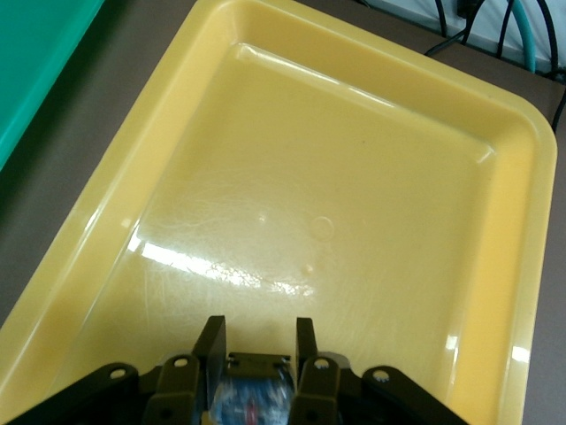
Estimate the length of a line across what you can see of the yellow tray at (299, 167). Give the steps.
True size: about 28.5 cm
Opposite edges: (72, 210), (547, 213)
Apparent size = sqrt((547 - 72)^2 + (213 - 210)^2) = 475 px
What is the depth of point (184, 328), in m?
0.196
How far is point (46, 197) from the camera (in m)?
0.204
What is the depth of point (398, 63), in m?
0.234
